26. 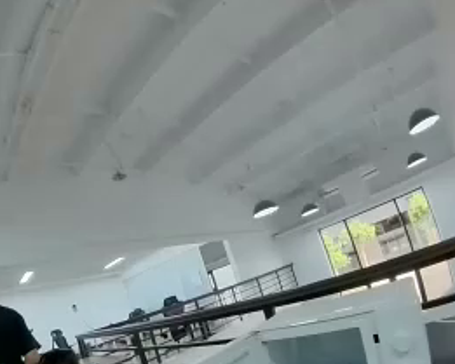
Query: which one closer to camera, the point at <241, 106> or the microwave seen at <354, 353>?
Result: microwave seen at <354, 353>
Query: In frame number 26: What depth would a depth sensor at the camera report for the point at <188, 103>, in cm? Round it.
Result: 426
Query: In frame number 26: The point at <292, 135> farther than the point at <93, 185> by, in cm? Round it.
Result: 173
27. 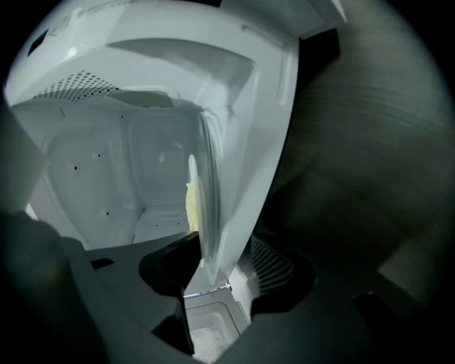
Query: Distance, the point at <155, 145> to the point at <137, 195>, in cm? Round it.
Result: 17
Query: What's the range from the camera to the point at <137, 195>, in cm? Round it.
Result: 27
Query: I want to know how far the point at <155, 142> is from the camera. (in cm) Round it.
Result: 23
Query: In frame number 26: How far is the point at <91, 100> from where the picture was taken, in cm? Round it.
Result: 323
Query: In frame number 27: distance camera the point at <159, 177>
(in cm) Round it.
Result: 28
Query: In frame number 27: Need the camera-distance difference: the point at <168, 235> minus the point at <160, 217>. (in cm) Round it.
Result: -4
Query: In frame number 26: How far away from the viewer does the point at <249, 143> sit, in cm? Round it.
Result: 563
